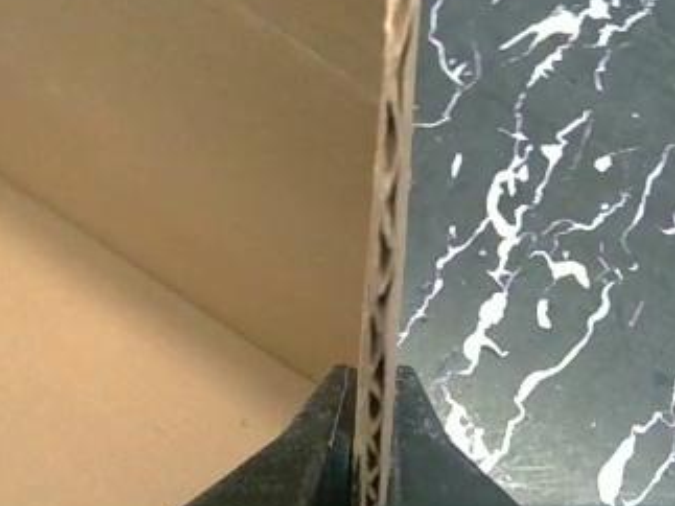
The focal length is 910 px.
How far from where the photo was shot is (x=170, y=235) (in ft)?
0.92

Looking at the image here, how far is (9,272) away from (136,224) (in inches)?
3.24

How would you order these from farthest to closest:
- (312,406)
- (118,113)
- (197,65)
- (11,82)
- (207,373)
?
(207,373)
(11,82)
(118,113)
(197,65)
(312,406)

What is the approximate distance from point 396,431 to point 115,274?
0.846 feet

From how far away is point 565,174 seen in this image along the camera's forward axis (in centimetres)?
35.9

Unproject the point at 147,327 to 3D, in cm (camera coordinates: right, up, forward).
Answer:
(-6.9, -2.8, 34.2)

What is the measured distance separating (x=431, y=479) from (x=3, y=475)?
0.897 ft

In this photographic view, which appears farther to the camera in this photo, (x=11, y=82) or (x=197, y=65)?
(x=11, y=82)

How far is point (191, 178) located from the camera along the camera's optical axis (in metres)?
0.23

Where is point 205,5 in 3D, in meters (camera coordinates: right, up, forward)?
(-0.021, 0.040, 0.150)

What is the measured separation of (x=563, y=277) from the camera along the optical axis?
13.67 inches

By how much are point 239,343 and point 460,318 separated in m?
0.08

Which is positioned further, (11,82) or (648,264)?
(648,264)

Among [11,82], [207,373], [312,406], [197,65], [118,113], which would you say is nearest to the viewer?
[312,406]

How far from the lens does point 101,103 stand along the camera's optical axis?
0.22 m

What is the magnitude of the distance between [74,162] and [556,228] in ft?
0.60

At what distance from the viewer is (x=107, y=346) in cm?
34.0

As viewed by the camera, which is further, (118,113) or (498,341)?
(498,341)

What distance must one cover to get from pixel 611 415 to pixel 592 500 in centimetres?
3.2

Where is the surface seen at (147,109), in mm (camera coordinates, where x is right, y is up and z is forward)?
(-42, 32, 206)

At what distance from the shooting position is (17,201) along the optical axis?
358 millimetres

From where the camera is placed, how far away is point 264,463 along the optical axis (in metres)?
0.10

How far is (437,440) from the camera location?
4.19 inches
